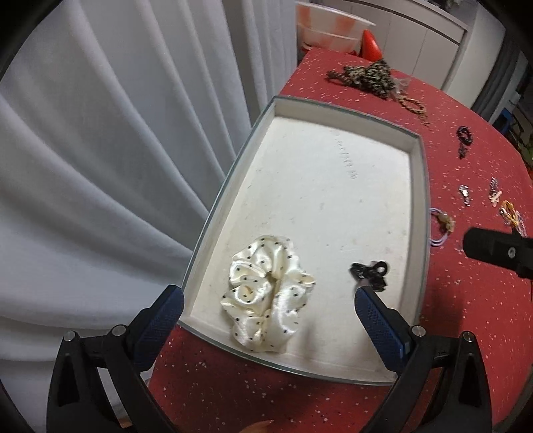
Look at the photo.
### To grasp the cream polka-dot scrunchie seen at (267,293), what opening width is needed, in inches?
2.6 in.

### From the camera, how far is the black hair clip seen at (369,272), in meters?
0.171 m.

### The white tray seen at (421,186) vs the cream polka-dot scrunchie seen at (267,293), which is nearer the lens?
The cream polka-dot scrunchie.

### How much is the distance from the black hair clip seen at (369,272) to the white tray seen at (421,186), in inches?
4.9 in.

